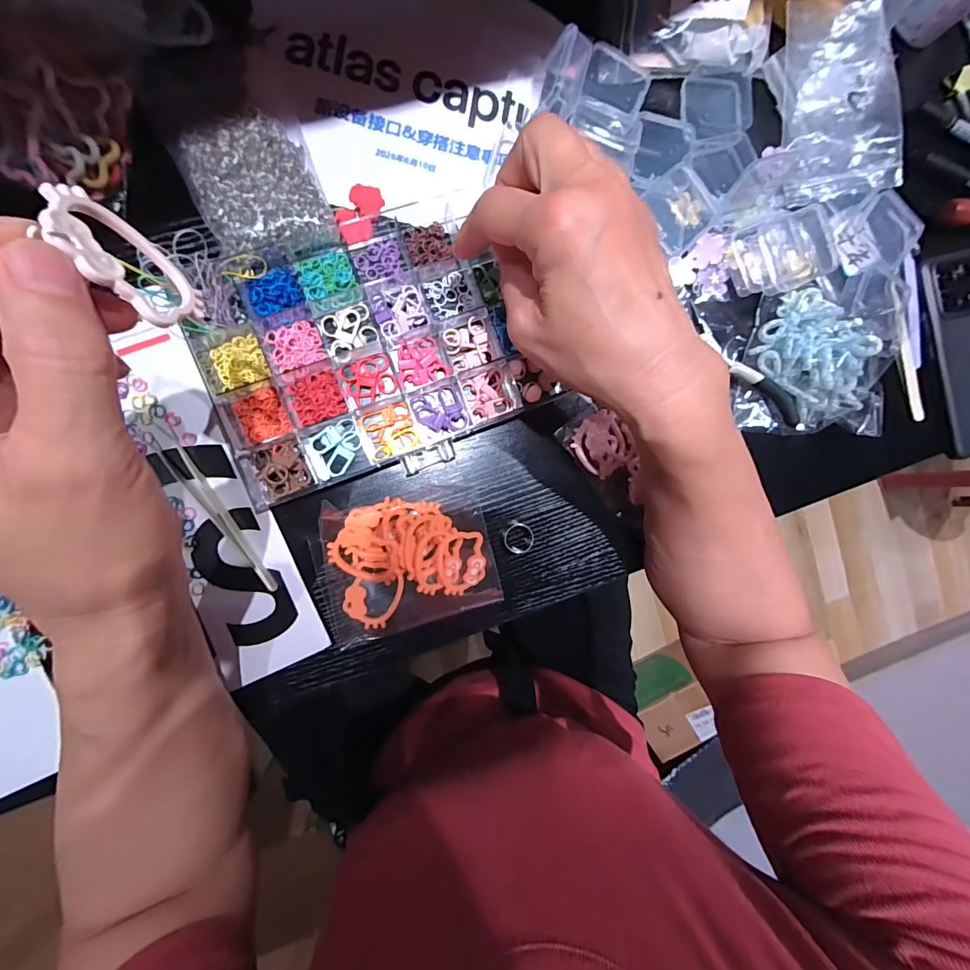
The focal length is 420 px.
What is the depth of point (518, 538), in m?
0.283
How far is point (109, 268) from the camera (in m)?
0.132
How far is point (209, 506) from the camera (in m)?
0.247
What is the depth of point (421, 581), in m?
0.259
